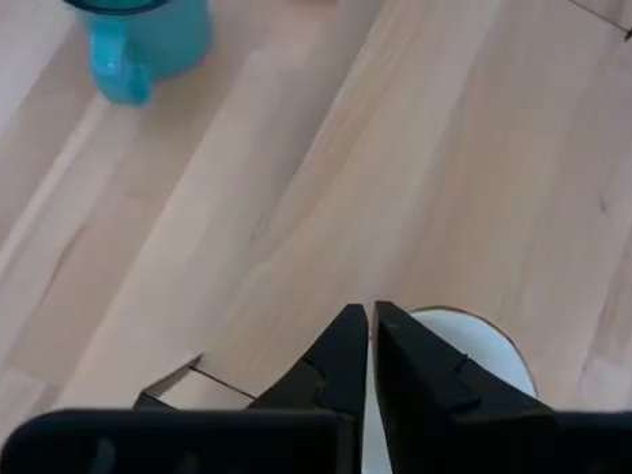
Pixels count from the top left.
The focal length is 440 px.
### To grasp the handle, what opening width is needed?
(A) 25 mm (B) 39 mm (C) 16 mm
B

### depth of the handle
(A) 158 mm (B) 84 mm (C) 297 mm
C

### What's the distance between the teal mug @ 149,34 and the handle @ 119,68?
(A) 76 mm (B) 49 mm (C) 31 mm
C

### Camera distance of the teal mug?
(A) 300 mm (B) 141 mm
A

